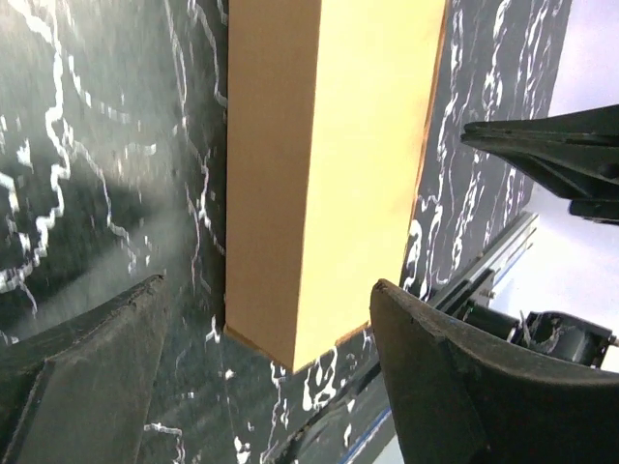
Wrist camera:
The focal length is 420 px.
**Can you estimate how far the surface at (167,69) is from the surface at (140,353)?
1: 11 centimetres 2: 6 centimetres**
1

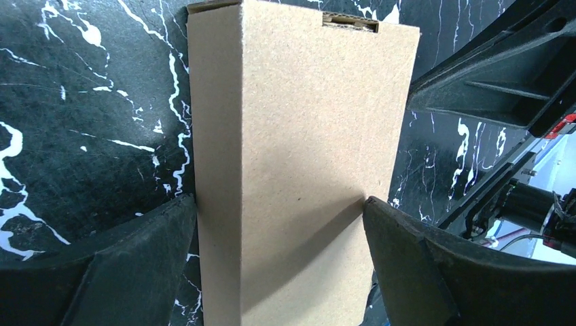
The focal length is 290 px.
**Can you estimate how far the surface at (27,239) is from the surface at (160,310)?
1: 14 centimetres 2: 4 centimetres 3: 9 centimetres 4: 6 centimetres**
4

